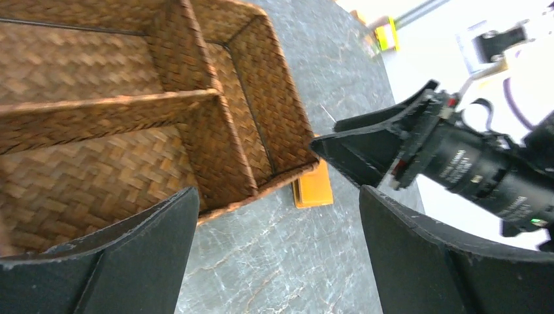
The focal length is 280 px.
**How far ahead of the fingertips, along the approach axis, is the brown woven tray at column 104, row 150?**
~7.1 centimeters

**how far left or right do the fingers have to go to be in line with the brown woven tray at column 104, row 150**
14.3 centimeters to the left

